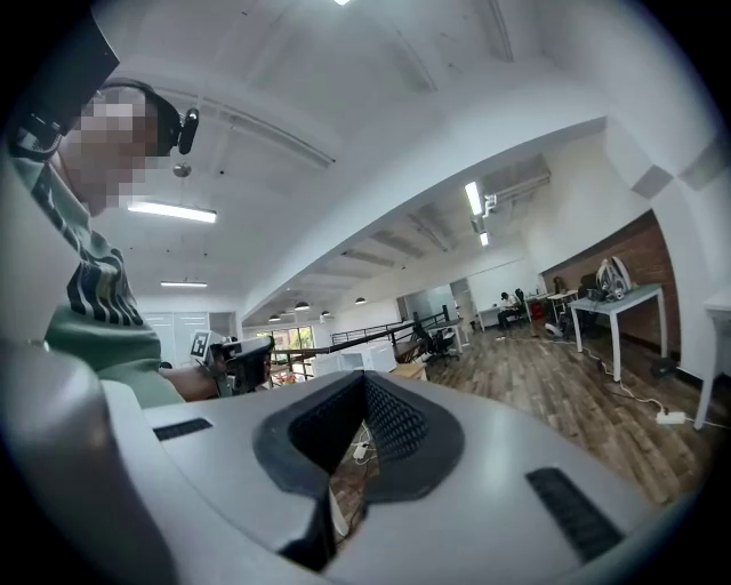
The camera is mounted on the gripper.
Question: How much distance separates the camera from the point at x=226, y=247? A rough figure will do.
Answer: 3.7 m

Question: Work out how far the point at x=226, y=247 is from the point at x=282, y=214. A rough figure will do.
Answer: 2.1 m

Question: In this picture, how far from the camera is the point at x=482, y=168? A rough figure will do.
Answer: 1.0 m

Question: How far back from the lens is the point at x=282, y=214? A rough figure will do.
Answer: 3.0 m

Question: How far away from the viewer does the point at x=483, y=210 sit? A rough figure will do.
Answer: 2.9 m

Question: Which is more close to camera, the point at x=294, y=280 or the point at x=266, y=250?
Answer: the point at x=294, y=280

